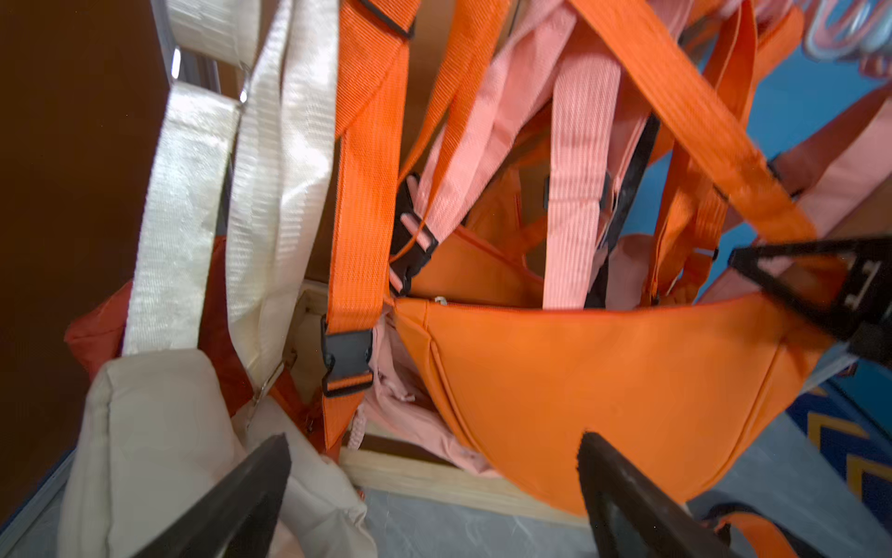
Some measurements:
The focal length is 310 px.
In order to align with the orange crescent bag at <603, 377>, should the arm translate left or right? The answer is right.
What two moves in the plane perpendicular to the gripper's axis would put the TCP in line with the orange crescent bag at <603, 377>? Go 138 mm right and 100 mm down.
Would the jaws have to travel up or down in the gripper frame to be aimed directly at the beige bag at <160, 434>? Go down.
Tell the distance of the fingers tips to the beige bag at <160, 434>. My estimate: 139 mm.
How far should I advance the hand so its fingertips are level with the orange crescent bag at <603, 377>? 131 mm more.
